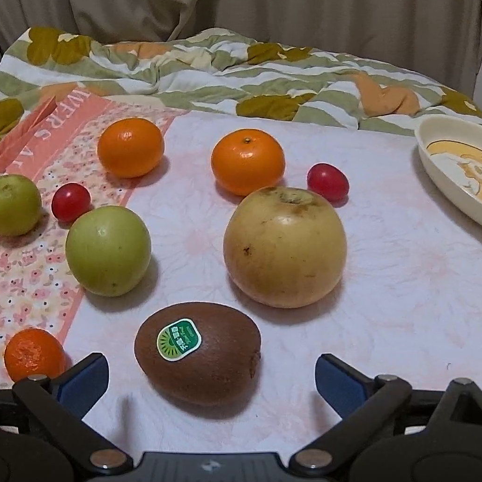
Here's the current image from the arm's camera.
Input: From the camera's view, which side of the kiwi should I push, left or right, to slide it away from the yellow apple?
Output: Right
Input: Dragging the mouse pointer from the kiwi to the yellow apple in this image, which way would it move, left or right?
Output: Right
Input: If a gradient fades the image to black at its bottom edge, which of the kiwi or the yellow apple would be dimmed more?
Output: The kiwi
